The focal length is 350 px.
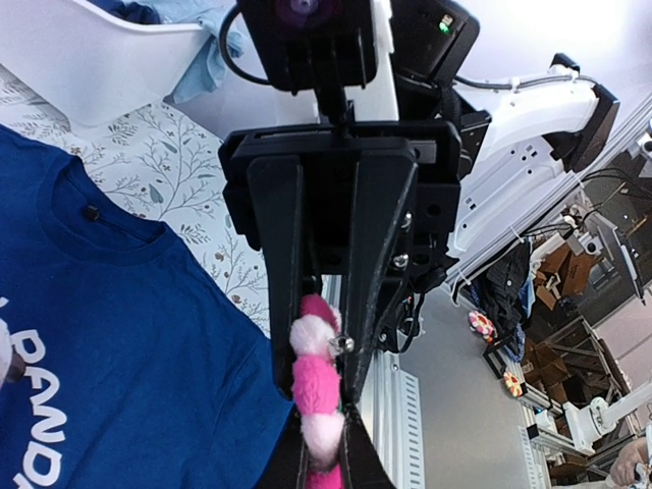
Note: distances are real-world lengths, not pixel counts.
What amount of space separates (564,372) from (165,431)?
10.755 feet

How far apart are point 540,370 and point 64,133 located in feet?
10.655

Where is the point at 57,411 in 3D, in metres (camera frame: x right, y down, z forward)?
(-0.191, 0.124, 0.178)

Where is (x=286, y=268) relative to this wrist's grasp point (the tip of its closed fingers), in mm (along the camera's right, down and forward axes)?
(-11, -44, 9)

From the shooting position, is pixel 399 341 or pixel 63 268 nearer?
pixel 63 268

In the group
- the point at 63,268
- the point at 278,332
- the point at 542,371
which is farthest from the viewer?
the point at 542,371

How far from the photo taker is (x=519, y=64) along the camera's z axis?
1.665ft

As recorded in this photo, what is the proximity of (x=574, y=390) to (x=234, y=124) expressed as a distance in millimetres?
3402

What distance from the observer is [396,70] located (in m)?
0.169

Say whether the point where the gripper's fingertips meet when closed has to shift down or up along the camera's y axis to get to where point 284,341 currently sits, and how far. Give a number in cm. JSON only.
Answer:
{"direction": "up", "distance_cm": 2.4}

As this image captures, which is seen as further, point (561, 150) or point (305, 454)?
point (561, 150)

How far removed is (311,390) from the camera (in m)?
0.076

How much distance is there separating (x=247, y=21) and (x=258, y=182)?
5.4 cm

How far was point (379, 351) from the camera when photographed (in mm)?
462

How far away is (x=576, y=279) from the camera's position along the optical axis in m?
3.603

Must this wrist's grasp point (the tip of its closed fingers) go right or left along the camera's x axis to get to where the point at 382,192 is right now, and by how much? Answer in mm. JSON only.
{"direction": "right", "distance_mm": 19}

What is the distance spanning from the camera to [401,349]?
470 mm

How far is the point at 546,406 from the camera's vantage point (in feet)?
2.220

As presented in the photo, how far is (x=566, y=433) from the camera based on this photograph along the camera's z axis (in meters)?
0.671

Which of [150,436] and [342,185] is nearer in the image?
[342,185]

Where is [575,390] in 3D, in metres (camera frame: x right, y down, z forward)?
(2.281, 1.375, 2.359)

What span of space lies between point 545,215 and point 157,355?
745 mm

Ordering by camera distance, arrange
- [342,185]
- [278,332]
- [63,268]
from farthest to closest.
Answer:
[63,268] > [342,185] > [278,332]

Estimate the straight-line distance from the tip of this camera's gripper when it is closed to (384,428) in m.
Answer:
0.336

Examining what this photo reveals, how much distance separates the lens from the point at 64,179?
0.973 feet

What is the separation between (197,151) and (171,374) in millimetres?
349

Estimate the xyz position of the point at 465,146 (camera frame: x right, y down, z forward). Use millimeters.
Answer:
(105, -68, 236)
